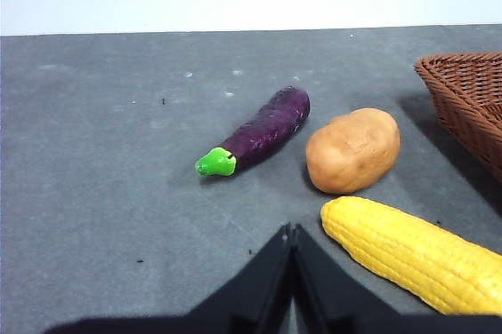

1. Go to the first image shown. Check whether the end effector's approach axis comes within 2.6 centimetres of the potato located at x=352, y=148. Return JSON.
{"value": false}
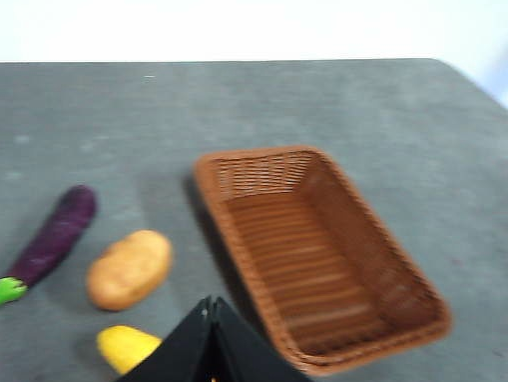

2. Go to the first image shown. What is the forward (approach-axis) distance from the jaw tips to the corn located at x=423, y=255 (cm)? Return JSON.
{"value_cm": 8.5}
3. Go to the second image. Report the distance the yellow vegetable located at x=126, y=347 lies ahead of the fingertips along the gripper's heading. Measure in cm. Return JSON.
{"value_cm": 21.5}
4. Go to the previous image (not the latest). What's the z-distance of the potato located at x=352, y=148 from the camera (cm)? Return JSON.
{"value_cm": 31.1}
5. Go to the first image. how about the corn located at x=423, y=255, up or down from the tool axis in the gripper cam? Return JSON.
{"value": "down"}
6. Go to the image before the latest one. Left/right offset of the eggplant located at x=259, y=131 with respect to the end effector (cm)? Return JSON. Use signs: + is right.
{"right_cm": -2.9}
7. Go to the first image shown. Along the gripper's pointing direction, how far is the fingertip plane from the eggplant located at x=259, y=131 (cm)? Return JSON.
{"value_cm": 23.2}
